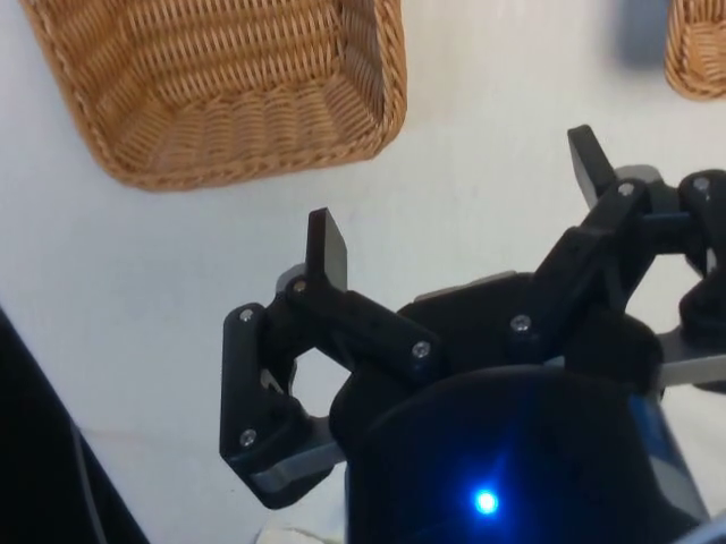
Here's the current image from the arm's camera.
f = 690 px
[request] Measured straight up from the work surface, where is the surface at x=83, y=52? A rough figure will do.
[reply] 46 mm
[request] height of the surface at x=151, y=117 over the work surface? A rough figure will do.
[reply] 22 mm
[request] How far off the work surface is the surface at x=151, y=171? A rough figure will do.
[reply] 57 mm
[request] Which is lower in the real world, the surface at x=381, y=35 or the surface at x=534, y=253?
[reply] The surface at x=534, y=253
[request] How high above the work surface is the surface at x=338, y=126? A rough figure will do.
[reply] 46 mm
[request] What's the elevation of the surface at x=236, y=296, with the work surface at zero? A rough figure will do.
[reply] 0 mm
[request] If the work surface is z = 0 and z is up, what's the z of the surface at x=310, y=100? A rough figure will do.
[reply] 18 mm
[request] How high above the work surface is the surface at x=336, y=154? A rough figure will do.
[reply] 64 mm
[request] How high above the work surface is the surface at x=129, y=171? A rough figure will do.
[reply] 62 mm
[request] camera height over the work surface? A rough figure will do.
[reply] 455 mm
